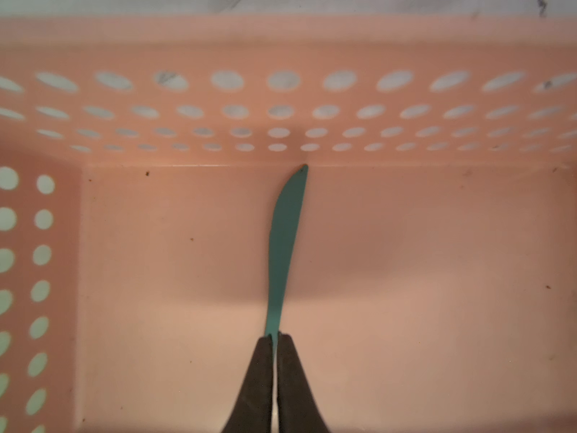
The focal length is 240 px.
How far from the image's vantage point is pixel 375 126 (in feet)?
0.287

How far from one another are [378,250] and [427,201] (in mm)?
36

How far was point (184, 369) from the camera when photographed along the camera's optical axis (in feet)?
0.394

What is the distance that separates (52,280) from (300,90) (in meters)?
0.128

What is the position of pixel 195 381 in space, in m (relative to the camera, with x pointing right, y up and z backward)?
(-0.047, -0.077, -0.120)

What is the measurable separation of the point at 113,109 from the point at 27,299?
83 millimetres

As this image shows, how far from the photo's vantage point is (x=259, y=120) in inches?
3.17

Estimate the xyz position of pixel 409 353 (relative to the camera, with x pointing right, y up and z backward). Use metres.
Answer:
(0.062, -0.066, -0.132)

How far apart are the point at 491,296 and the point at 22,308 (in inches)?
8.54

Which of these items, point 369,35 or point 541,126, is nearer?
point 369,35

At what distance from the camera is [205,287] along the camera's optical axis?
0.399 ft

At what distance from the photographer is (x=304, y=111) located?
77 mm

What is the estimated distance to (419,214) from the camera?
133 mm

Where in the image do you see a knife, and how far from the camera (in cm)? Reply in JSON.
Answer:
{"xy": [284, 240], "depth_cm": 12.1}

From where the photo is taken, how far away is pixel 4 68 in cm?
5.5

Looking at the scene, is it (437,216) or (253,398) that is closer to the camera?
(253,398)

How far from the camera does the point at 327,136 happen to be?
93 mm

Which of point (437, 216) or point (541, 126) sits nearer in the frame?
point (541, 126)
